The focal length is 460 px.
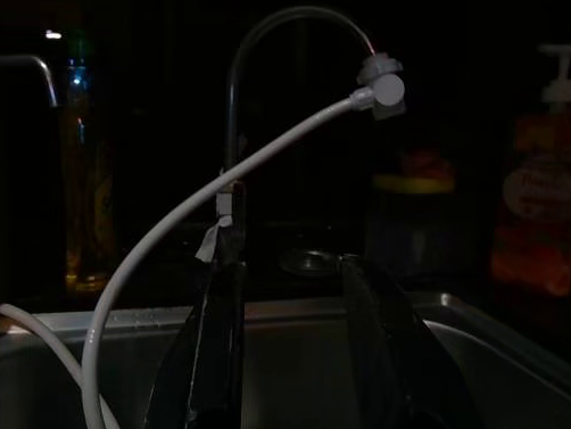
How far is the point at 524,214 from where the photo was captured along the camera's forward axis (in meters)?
0.55

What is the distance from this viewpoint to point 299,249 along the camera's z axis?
569 mm

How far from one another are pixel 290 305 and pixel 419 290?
0.529 feet

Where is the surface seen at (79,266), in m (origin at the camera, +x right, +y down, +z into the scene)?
(-0.221, 0.055, 0.471)

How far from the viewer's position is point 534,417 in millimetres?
394

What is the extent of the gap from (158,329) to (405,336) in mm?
405

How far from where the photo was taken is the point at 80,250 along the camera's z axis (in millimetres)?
467

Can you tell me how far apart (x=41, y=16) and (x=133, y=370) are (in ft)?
1.25

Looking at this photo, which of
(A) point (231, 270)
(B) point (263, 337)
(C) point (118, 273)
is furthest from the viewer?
(B) point (263, 337)

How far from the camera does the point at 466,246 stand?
581 millimetres

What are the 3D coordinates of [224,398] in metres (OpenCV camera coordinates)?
(-0.009, 0.027, 0.066)

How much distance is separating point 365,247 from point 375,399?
52.1 centimetres

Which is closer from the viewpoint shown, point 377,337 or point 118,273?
point 377,337

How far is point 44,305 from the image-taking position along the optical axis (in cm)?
44.3

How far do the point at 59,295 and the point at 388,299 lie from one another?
454 mm

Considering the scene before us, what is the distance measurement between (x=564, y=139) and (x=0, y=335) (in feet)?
2.07

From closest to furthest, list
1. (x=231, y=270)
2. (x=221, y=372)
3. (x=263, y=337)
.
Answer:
(x=221, y=372) < (x=231, y=270) < (x=263, y=337)

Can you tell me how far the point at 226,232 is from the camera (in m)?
0.49

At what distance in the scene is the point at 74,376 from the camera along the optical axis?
39.8cm

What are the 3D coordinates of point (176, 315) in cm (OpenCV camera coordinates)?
(-11.1, 10.2, 45.7)

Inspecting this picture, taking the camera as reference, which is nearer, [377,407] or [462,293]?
[377,407]

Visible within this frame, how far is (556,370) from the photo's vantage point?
1.313 feet

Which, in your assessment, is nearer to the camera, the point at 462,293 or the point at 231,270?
the point at 231,270
